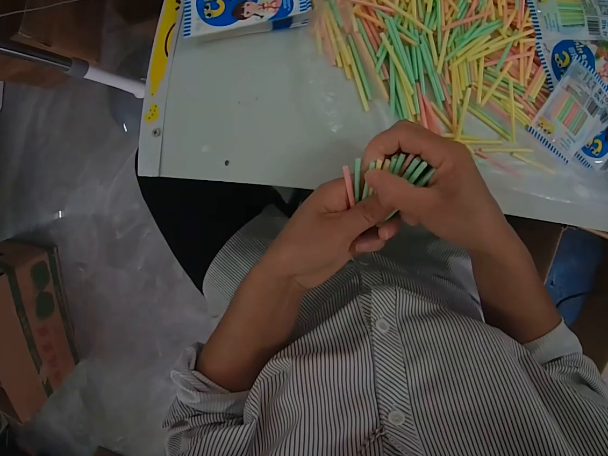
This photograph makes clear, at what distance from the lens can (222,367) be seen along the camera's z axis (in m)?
0.269

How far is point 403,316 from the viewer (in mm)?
261

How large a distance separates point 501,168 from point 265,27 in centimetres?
24.8

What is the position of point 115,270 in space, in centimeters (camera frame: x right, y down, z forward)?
(-68.2, 14.7, 104.3)

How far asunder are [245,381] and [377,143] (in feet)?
0.724

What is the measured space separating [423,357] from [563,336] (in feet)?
0.522

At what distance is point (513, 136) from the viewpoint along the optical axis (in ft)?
0.829

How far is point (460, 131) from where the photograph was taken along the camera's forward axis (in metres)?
0.256

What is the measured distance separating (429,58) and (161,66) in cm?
23.8

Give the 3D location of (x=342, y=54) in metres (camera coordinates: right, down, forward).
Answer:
(0.029, -0.146, 0.249)

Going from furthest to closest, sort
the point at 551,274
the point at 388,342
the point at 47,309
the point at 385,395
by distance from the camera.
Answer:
the point at 47,309 > the point at 551,274 > the point at 388,342 > the point at 385,395

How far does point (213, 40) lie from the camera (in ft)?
0.819

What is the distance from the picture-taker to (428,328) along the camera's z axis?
0.251 metres

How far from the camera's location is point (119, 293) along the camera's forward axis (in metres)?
1.061

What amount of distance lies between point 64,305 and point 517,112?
4.968ft

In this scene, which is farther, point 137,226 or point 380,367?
point 137,226

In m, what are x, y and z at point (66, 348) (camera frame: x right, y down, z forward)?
(-0.984, 0.474, 1.019)

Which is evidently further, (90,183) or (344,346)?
(90,183)

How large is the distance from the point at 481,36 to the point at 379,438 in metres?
0.342

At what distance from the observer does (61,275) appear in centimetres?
103.9

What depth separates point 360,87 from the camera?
0.843 ft

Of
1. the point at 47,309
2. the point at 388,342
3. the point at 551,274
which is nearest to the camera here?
the point at 388,342
